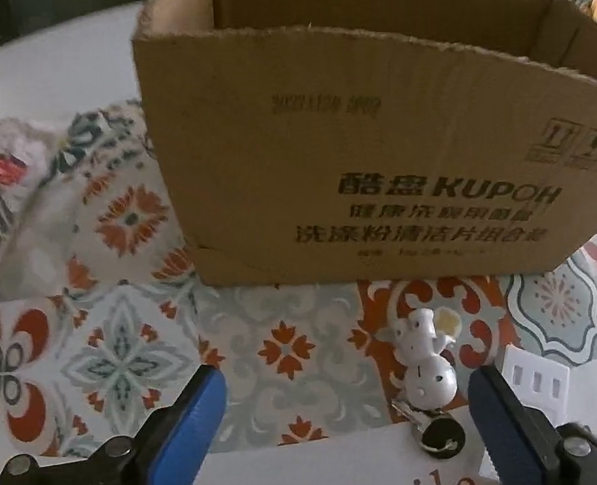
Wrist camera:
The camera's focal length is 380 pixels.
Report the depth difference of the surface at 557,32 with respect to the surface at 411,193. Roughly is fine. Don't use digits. four centimetres
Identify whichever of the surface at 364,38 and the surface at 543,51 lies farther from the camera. the surface at 543,51
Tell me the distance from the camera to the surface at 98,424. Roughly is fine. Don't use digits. seventeen centimetres
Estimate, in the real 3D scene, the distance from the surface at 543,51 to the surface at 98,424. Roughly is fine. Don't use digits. thirty-six centimetres
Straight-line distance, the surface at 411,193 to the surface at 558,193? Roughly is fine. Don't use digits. seven centimetres
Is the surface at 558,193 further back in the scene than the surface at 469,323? no
